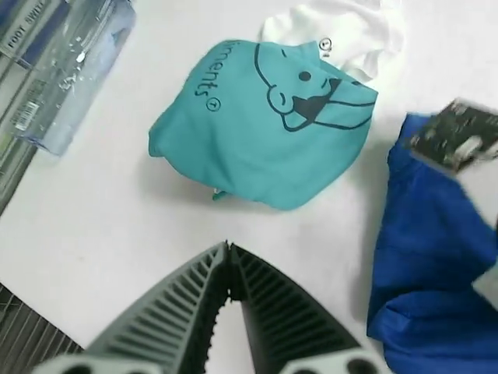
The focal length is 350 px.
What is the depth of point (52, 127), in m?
0.413
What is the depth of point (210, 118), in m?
0.287
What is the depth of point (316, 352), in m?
0.082
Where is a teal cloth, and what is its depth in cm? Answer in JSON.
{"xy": [265, 124], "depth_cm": 29.1}
